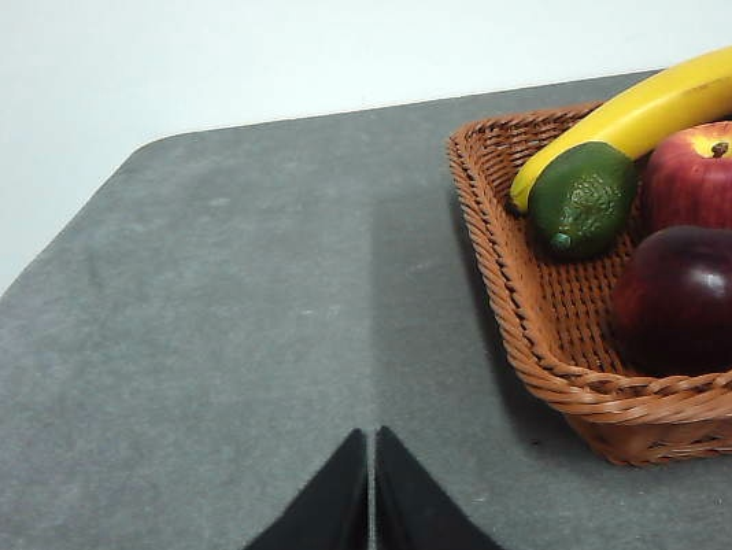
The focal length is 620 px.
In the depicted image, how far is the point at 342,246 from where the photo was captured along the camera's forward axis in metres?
0.445

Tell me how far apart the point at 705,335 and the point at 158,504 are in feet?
0.771

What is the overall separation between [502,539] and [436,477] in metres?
0.038

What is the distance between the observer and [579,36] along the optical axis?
2.221 ft

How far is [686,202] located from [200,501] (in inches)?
10.54

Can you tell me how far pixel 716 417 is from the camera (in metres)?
0.197

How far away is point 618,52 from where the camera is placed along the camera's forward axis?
68.6cm

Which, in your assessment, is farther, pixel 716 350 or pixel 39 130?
pixel 39 130

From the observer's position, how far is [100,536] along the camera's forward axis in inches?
10.11

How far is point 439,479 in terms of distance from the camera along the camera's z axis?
0.844 feet

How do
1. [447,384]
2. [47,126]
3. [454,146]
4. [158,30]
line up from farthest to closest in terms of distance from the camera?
[47,126], [158,30], [454,146], [447,384]

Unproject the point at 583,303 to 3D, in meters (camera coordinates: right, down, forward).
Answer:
(0.115, 0.015, 0.329)

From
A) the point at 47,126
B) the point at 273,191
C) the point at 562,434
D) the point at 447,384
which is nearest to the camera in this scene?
the point at 562,434

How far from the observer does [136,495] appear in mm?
273

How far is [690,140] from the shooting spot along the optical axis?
32.5 cm

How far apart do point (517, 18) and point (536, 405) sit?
511 mm

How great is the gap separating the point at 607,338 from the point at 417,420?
0.337 feet

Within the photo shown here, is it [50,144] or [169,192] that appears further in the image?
[50,144]

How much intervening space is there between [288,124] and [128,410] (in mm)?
467

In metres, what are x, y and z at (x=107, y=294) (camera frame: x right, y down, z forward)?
(-0.177, 0.013, 0.430)

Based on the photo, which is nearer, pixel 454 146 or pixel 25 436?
pixel 25 436

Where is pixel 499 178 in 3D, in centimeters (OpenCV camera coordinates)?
(9.3, -6.7, 43.6)

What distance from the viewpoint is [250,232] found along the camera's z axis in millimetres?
484
